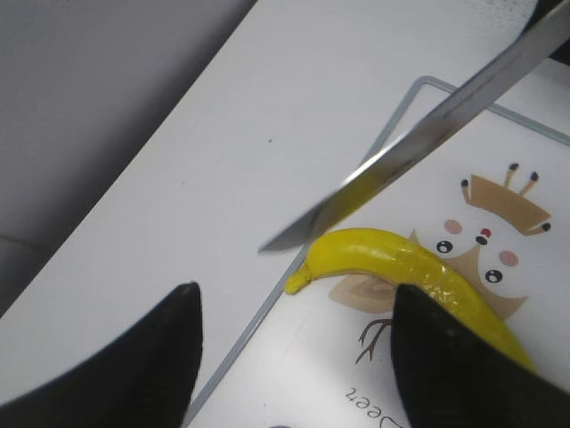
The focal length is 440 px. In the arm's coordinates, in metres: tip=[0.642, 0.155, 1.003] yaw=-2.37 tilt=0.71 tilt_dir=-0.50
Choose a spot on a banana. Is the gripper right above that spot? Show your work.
Banana: at (375, 251)
Spot straight below the gripper: (363, 336)
Offset right in the picture ≈ 0.014 m
Offset up in the picture ≈ 0.056 m
Picture right, in the arm's axes = (cos(yaw), sin(yaw)) = (cos(-2.37), sin(-2.37)) = (-0.717, -0.697)
Picture up, in the arm's axes = (-sin(yaw), cos(yaw)) = (0.697, -0.717)
Move = offset right · picture right + offset up · picture up = 0.014 · (-0.717, -0.697) + 0.056 · (0.697, -0.717) = (0.029, -0.050) m
Target = tip + move = (0.642, 0.155) + (0.029, -0.050) = (0.671, 0.105) m
Length of the move = √(0.029² + (-0.050)²) = 0.058 m
Lined up (within 0.02 m)? 0.058 ≥ 0.02, so no
